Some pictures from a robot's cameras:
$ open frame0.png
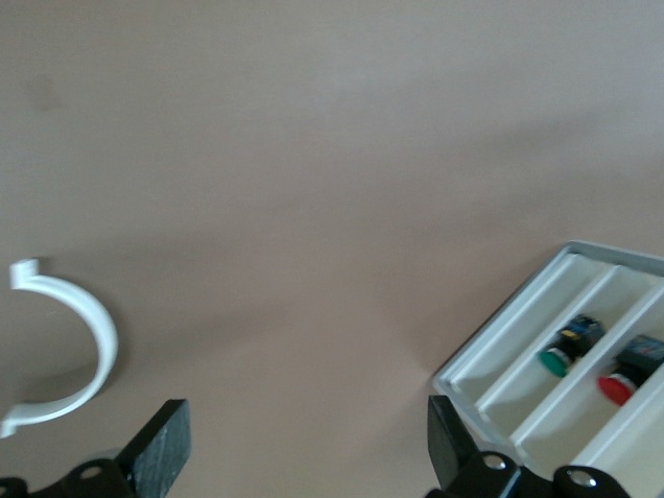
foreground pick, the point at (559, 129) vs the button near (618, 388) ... The button near (618, 388)
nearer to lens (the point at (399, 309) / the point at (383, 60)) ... The point at (383, 60)
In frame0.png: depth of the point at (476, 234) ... 21.0 inches
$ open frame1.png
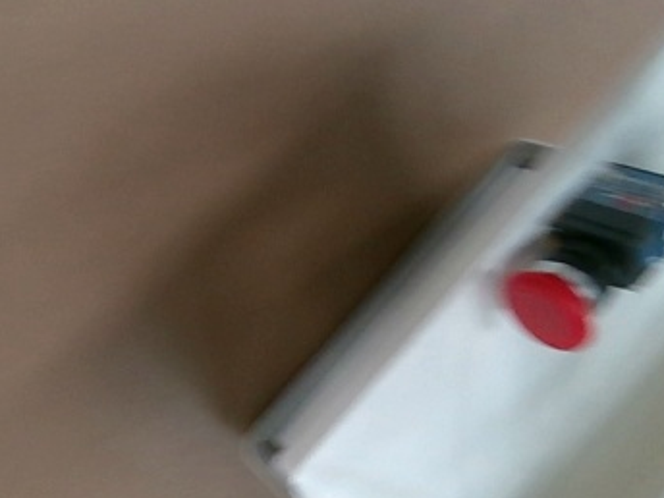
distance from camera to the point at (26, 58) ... 11.6 inches
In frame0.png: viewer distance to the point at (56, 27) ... 15.0 inches
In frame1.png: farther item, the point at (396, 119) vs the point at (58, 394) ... The point at (396, 119)
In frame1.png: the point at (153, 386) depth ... 16.4 inches
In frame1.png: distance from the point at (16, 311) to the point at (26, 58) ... 4.6 inches
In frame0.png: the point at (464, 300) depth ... 21.7 inches
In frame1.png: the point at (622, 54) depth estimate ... 22.8 inches
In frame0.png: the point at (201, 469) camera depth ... 20.3 inches
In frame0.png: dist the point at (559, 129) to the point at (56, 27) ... 22.8 inches
